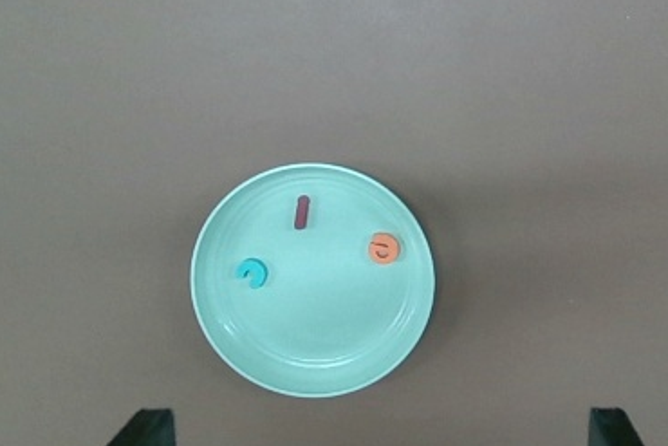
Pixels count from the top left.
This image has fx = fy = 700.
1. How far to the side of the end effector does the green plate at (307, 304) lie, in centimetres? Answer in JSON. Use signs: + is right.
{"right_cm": -9.2}
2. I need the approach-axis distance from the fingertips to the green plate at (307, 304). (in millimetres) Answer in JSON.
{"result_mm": 418}
